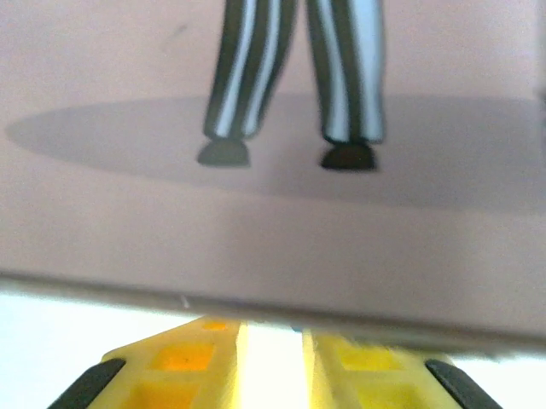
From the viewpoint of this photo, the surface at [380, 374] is 60 mm away.
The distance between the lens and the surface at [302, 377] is 120 mm.
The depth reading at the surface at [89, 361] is 131 mm.
